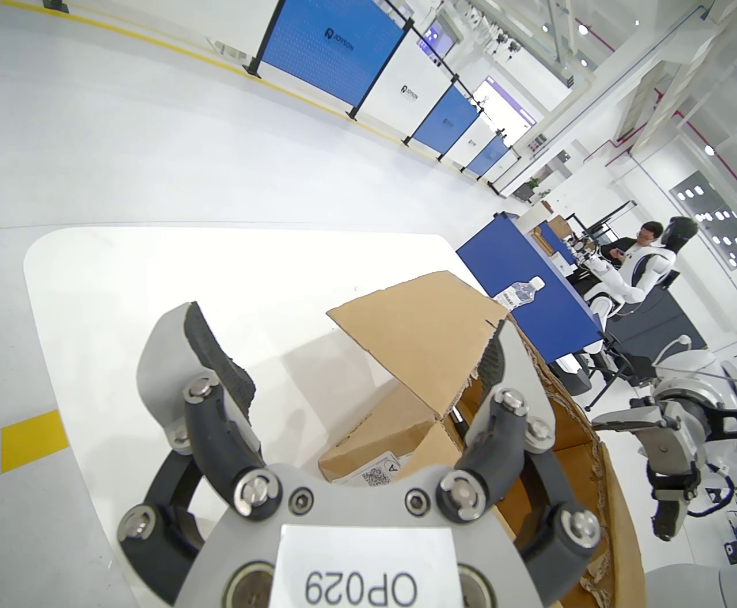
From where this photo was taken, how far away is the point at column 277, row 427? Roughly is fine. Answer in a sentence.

Seen from the camera, the point at column 277, row 427 lies at a depth of 28 cm.

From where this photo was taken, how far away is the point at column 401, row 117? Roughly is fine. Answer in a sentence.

Seen from the camera, the point at column 401, row 117 lies at a depth of 374 cm.

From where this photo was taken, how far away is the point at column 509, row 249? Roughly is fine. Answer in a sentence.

Seen from the camera, the point at column 509, row 249 lies at a depth of 112 cm.

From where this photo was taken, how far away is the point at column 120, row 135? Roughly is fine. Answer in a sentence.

Seen from the camera, the point at column 120, row 135 lies at a depth of 113 cm.

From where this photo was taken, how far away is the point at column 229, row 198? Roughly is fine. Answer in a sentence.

Seen from the camera, the point at column 229, row 198 lies at a depth of 135 cm.

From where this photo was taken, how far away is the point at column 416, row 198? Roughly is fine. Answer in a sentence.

Seen from the camera, the point at column 416, row 198 lies at a depth of 315 cm.

